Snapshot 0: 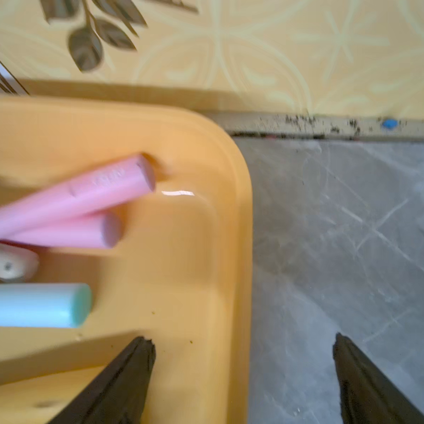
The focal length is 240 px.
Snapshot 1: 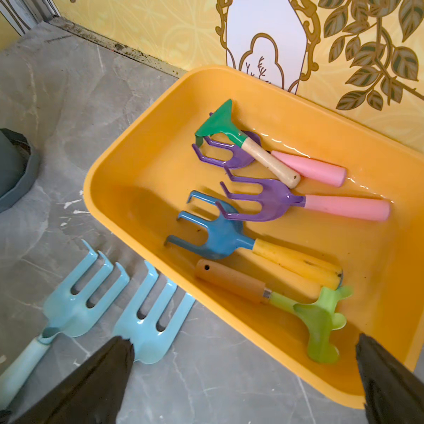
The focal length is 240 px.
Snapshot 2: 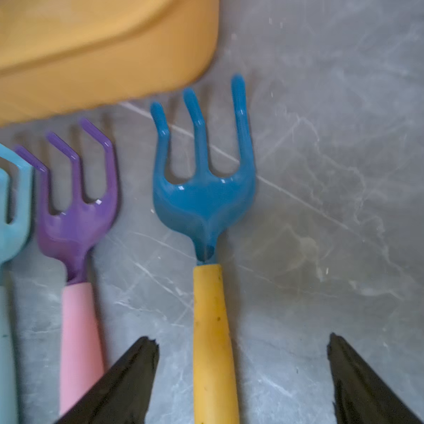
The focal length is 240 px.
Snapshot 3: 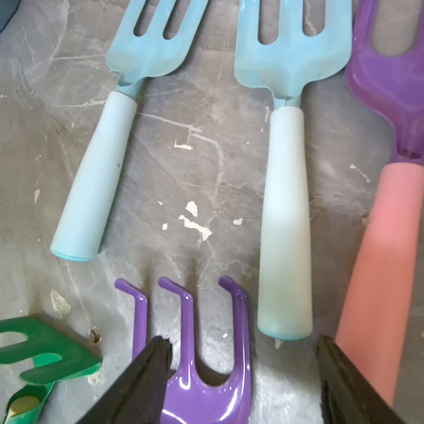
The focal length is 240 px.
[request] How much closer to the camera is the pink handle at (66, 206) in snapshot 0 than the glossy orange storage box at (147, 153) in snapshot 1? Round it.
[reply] 6 inches
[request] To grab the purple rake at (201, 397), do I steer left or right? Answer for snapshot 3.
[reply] Left
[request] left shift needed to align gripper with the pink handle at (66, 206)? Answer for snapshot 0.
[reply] Yes
